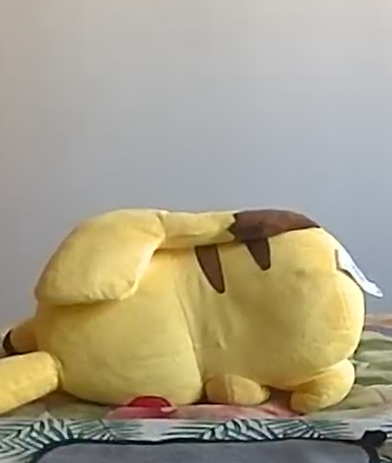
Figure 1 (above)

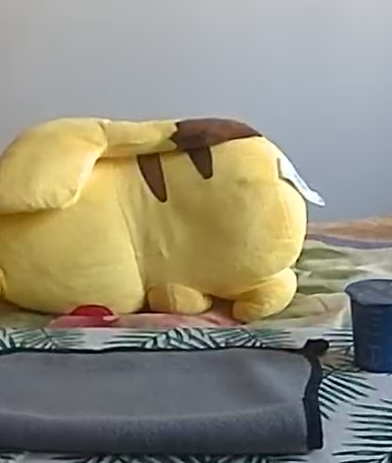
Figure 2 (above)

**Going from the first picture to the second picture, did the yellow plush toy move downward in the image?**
no

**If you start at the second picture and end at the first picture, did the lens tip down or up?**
up

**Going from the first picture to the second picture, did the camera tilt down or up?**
down

